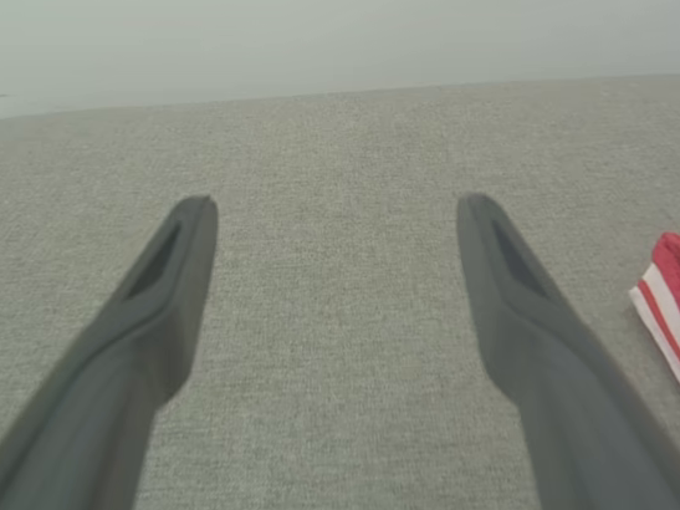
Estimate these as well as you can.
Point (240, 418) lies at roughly 0.228m from the camera.
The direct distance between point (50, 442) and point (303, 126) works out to 0.356m.
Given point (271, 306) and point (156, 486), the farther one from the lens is point (271, 306).
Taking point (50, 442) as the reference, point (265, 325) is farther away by 0.195m.
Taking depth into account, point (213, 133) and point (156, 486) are 0.252m apart.
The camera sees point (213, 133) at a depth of 0.407m.
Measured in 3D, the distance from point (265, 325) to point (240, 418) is 0.044m.
